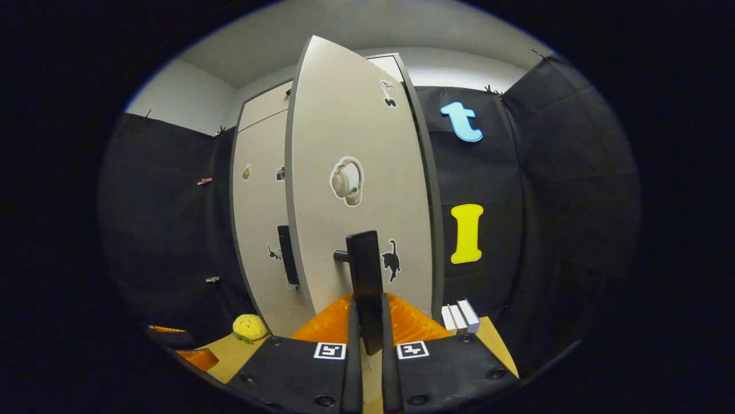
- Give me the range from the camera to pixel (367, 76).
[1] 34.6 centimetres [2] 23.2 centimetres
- 2
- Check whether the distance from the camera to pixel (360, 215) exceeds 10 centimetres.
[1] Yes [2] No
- 1
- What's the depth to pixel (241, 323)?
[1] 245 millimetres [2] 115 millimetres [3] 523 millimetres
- 3
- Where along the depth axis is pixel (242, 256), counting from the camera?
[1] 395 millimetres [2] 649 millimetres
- 1
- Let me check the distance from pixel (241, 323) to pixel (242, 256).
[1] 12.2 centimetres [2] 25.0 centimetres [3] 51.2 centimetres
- 3
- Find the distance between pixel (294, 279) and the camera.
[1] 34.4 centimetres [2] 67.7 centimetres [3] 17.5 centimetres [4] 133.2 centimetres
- 1
